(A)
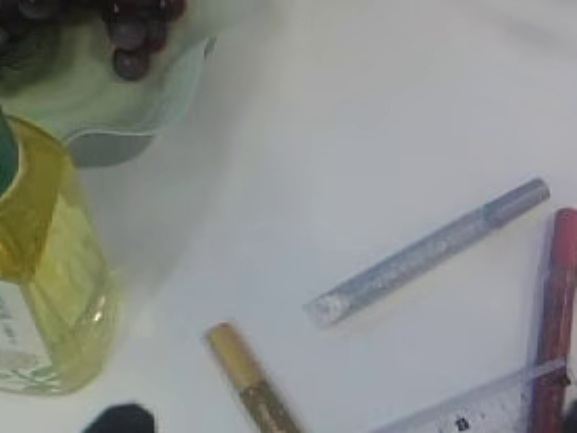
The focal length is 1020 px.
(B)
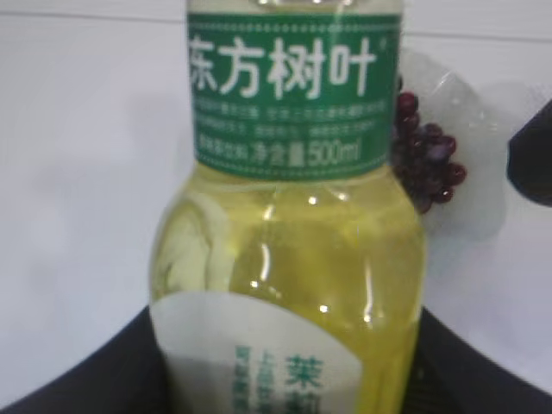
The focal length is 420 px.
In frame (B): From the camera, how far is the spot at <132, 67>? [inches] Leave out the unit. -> 17
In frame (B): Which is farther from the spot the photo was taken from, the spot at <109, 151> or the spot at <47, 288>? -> spot at <109, 151>
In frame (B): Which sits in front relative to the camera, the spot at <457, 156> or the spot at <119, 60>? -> spot at <457, 156>
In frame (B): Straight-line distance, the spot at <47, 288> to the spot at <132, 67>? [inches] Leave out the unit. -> 9
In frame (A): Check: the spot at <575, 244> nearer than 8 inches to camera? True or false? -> false
